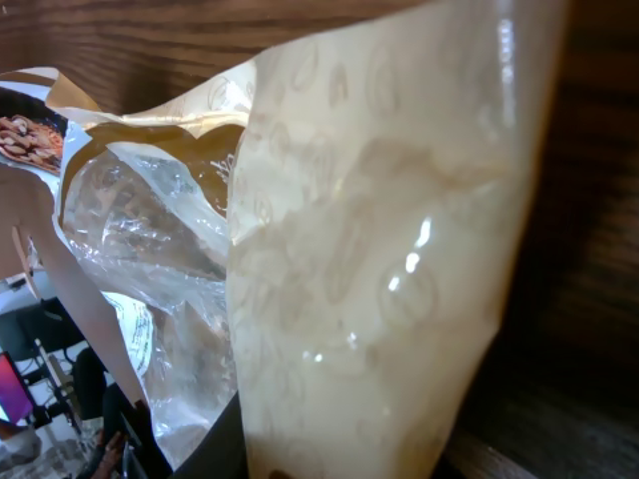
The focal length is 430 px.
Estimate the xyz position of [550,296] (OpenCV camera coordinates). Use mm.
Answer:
(35, 9, 64)

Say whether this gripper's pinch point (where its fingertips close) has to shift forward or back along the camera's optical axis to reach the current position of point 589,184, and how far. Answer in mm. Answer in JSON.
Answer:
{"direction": "back", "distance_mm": 40}

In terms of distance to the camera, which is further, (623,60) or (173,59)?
(173,59)

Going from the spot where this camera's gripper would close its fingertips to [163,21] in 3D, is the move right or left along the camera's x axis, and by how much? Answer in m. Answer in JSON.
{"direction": "left", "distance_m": 0.045}

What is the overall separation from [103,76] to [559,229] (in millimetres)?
174

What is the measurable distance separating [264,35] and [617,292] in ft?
0.26

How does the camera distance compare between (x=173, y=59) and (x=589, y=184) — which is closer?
(x=589, y=184)

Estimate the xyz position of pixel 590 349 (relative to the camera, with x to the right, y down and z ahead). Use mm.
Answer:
(40, 16, 62)

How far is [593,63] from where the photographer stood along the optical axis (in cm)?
5.0

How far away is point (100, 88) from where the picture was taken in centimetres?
17.8

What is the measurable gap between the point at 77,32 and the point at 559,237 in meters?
0.19

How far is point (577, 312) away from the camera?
6.2 cm

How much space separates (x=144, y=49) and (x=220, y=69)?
44mm

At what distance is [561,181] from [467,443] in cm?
5.9

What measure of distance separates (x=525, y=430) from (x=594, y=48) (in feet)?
0.21

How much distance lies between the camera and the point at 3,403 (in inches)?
102.04

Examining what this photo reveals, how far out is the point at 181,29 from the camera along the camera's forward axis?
0.376 feet

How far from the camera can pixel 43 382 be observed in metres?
2.66

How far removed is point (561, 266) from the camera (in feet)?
0.20

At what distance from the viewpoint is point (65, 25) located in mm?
183

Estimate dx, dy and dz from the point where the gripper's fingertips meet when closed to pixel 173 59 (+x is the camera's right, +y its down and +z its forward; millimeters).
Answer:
(-43, -86, 28)

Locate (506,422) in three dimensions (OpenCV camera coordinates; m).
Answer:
(0.035, 0.034, 0.079)

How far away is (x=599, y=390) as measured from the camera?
6.4 cm

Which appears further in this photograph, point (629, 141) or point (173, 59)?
point (173, 59)

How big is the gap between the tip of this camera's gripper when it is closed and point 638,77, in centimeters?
7.9
